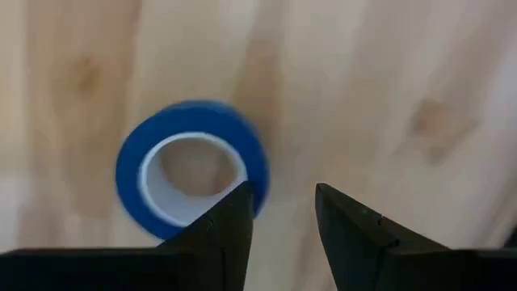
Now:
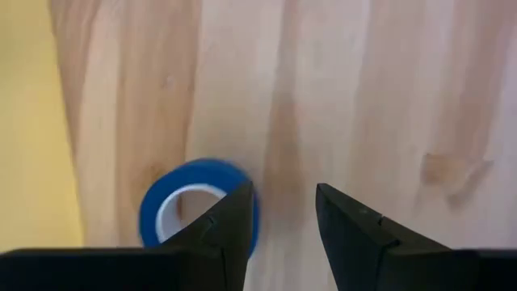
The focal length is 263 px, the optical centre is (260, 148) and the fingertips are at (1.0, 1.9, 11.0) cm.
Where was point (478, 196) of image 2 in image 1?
[459, 152]
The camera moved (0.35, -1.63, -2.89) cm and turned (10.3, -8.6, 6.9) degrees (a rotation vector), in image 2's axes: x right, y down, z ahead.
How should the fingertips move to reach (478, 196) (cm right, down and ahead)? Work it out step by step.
Match in image 1: (459, 152)
Lens distortion: small
With the camera's turn undone = (459, 152) rotated by (-10.3, 8.6, -6.9) degrees = (534, 173)
Disparity in x = 534 - 478 = 56 px
Pixels from centre = 534 - 260 = 274 px
Depth = (focal length * move right - pixels from centre * move ahead) / disparity = (263 * 0.35 - 274 * (-2.89)) / 56 = (92.05 - (-791.86)) / 56 = 883.91 / 56 = 15.8 cm
Right of the camera ~ 13.3 cm
Down from the camera ~ 2.9 cm
Offset = (right, down, depth) - fingertips = (13.3, 2.9, 15.8) - (1.0, 1.9, 11.0) = (12.3, 1.0, 4.8) cm
Would closing now pinch that exact spot? no
